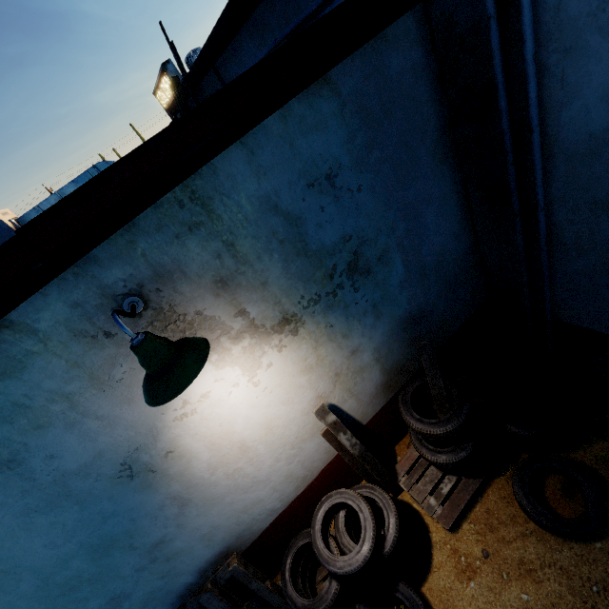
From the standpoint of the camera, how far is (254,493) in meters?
3.10

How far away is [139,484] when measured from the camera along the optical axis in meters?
2.44

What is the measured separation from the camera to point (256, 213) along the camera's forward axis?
2.17 m

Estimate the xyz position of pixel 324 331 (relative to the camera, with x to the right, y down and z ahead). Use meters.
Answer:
(0.18, 0.25, 2.84)

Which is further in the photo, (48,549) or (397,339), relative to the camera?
(397,339)

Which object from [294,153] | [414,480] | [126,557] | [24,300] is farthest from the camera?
[414,480]

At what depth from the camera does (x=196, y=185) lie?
1.93 metres

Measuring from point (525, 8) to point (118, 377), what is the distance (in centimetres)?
342

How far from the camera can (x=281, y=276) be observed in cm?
244

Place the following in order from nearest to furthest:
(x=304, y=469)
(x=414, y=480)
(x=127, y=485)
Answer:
(x=127, y=485) < (x=304, y=469) < (x=414, y=480)

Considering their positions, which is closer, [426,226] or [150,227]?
[150,227]

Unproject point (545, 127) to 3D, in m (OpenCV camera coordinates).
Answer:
(1.76, -1.30, 2.22)

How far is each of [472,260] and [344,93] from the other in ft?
7.85

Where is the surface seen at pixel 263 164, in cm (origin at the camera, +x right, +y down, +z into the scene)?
(-28, -96, 208)

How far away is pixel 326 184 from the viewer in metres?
2.36

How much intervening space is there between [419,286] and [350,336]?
96 centimetres

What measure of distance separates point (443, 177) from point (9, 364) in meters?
3.63

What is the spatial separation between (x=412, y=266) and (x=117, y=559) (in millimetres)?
3744

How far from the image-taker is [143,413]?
7.41 feet

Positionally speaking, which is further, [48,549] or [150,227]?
[48,549]

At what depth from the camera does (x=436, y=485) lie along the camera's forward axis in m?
3.54

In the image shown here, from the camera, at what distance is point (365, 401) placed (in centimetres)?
348

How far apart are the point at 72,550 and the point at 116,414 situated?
1216mm
